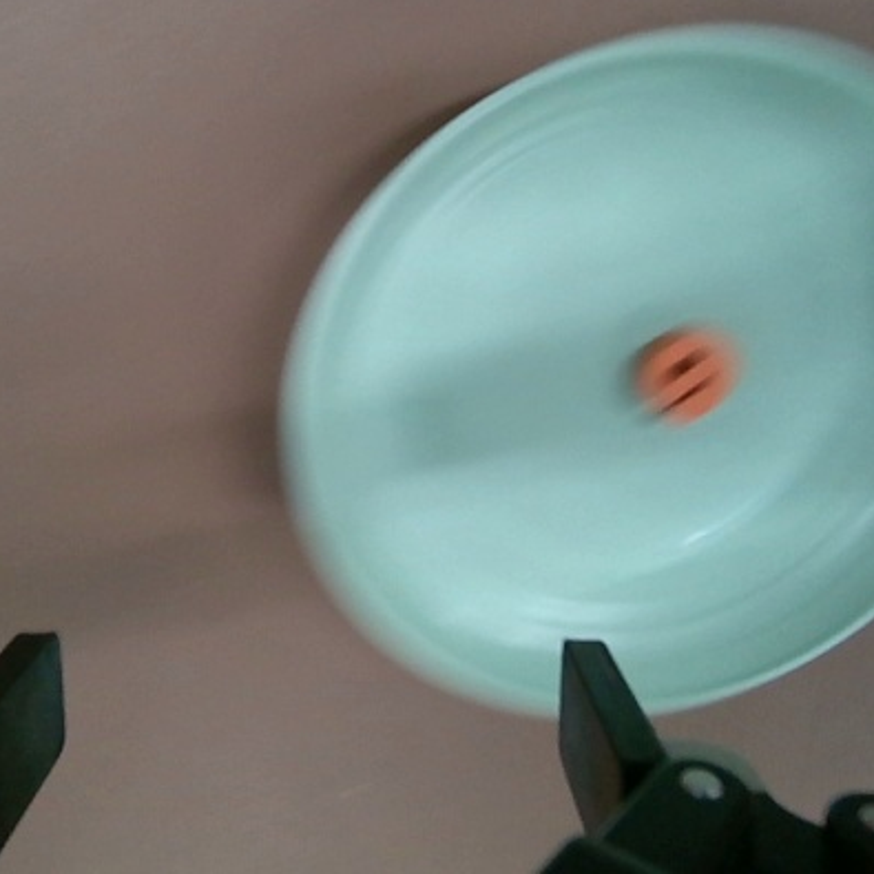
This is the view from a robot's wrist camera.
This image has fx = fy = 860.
can u tell if the pale green plate @ (755, 182) is left or right of gripper Right
Vertically, in the tool's frame, how far is it from the tool tip's line to the pale green plate @ (755, 182)? 9.6 centimeters up
Looking down the gripper's axis, how far ahead of the tips is the pale green plate @ (755, 182)? 7.6 centimeters
